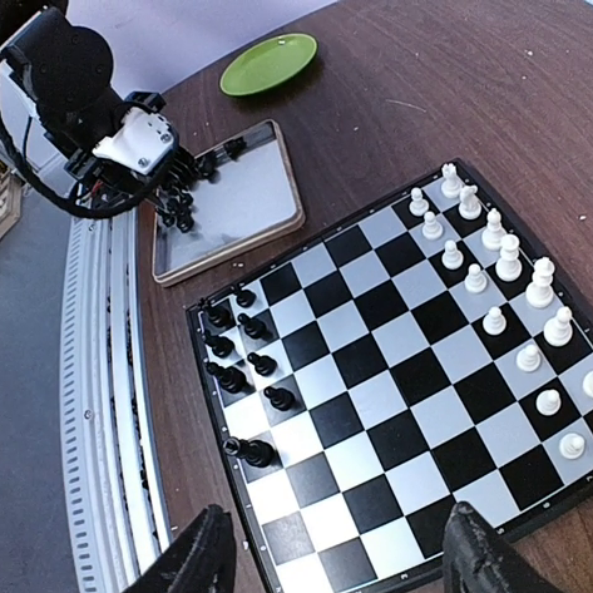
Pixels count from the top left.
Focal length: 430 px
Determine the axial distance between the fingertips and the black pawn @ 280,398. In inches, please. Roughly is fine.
7 inches.
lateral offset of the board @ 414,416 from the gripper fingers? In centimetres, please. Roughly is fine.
Right by 5 centimetres.
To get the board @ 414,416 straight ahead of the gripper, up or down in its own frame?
You'd move down.
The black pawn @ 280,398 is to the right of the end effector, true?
Nope.
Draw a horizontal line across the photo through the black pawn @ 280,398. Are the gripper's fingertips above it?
Nope.
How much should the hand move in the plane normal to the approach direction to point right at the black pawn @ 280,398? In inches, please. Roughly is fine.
Left by 1 inch, then down by 4 inches.
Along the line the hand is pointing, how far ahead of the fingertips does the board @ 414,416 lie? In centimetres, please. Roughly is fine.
15 centimetres.
